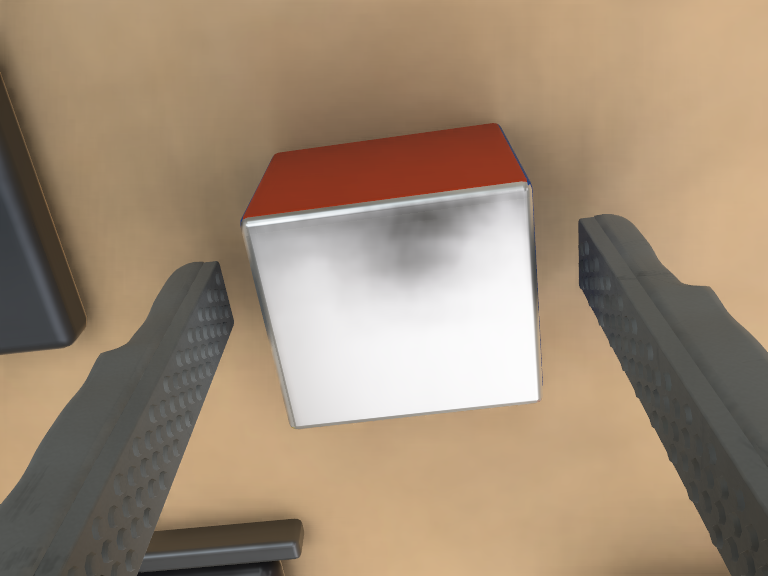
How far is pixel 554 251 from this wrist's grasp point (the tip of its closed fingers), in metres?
0.044

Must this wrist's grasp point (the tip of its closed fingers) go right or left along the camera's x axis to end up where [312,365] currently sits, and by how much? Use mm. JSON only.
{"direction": "left", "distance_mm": 18}

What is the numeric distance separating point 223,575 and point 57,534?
145mm

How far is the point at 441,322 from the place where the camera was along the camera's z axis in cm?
14.5

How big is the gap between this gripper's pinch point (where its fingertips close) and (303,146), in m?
0.039

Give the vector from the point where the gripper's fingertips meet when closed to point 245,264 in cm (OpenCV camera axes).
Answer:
(-4.0, -0.2, 2.1)

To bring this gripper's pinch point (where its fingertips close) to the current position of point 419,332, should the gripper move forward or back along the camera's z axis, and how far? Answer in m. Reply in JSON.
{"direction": "back", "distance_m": 0.022}

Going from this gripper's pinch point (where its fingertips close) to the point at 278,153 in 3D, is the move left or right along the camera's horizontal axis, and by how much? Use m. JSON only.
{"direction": "left", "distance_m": 0.029}

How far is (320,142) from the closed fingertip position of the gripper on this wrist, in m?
0.037

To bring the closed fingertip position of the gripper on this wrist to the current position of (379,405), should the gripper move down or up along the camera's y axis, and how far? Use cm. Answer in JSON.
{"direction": "down", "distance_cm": 2.8}

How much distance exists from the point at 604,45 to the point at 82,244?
0.136 m

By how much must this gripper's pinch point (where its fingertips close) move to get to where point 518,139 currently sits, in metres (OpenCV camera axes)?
(0.028, -0.032, 0.006)

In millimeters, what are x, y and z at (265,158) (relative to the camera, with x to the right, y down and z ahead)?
(-29, -31, 176)

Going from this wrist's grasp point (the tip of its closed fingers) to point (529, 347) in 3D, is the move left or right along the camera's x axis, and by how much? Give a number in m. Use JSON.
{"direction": "right", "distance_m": 0.026}

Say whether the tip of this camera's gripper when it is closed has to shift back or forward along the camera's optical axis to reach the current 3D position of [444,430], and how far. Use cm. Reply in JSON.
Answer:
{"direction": "forward", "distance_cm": 4.4}

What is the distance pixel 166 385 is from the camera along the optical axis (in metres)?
0.125

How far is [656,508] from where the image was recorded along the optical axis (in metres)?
0.225

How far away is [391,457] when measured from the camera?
0.217m

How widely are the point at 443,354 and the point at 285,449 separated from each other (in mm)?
87

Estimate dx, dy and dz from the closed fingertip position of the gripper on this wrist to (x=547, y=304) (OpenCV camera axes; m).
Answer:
(0.040, 0.008, 0.025)
